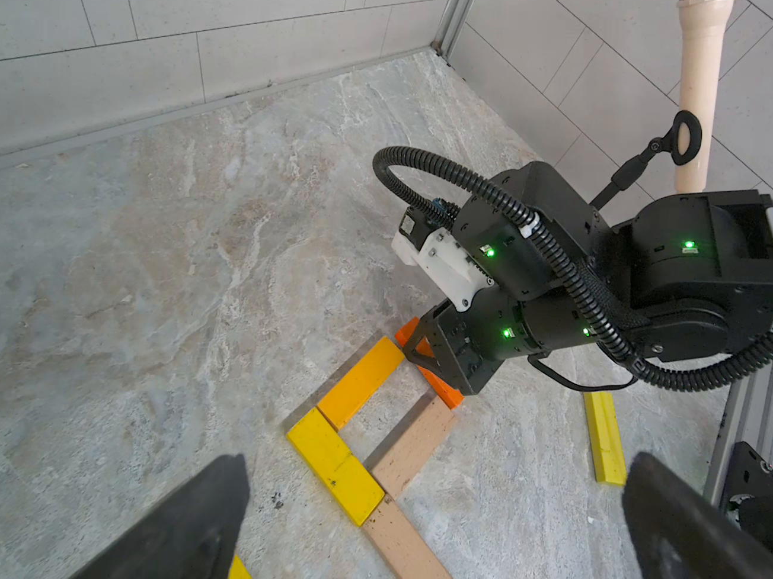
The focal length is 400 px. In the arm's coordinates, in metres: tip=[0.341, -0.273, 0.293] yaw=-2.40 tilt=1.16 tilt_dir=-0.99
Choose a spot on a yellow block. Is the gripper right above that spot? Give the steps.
Yellow block: pixel (315, 439)
Going straight down, the gripper lands at: (306, 540)
Gap right in the picture ≈ -0.007 m, ignoring height (the point only appears right of the landing spot because of the viewpoint)
Gap up in the picture ≈ 0.063 m
Picture right, in the arm's axes = (cos(yaw), sin(yaw)) = (cos(-2.40), sin(-2.40)) = (-0.737, -0.675)
Picture up, in the arm's axes = (-sin(yaw), cos(yaw)) = (0.675, -0.737)
Move = gap right * picture right + gap up * picture up = -0.007 * (-0.737, -0.675) + 0.063 * (0.675, -0.737) = (0.048, -0.042) m
New position = tip + move = (0.341, -0.273) + (0.048, -0.042) = (0.389, -0.315) m
Length of the move = sqrt(0.048^2 + (-0.042)^2) = 0.064 m
Lined up (within 0.02 m)? 0.064 >= 0.02, so no
